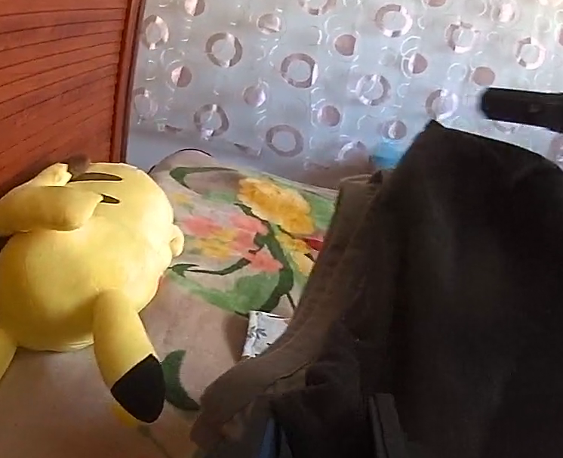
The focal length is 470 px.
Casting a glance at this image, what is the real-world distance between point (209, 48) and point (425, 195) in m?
1.87

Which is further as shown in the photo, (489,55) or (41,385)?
(489,55)

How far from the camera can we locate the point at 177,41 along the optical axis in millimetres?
1878

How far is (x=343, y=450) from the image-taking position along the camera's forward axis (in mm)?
138

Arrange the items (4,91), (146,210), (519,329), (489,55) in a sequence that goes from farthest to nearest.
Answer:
1. (489,55)
2. (146,210)
3. (4,91)
4. (519,329)

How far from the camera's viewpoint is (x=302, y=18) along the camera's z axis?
1.81m

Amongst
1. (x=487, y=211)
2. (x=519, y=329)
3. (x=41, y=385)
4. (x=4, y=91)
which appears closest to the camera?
(x=519, y=329)

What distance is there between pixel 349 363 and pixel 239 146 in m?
1.95

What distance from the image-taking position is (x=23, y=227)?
52.2 cm

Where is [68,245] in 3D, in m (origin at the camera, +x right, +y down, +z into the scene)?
(-0.252, 0.012, 0.512)

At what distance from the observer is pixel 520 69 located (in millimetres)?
1805

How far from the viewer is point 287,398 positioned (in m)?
0.15

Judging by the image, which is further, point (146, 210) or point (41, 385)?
point (146, 210)

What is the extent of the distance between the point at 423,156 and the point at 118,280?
41.9 centimetres

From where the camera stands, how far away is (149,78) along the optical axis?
1.95 meters

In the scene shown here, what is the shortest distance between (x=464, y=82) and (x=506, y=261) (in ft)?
6.35

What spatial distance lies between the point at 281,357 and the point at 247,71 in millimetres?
1892

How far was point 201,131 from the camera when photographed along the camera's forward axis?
204.7cm

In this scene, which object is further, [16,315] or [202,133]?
[202,133]

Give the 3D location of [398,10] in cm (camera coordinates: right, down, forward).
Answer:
(46.5, -93.2, 177.1)

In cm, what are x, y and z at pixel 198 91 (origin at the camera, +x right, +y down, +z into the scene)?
(-36.9, -60.6, 197.0)

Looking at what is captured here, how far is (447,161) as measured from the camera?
0.24 metres

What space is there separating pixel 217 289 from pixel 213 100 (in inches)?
55.08
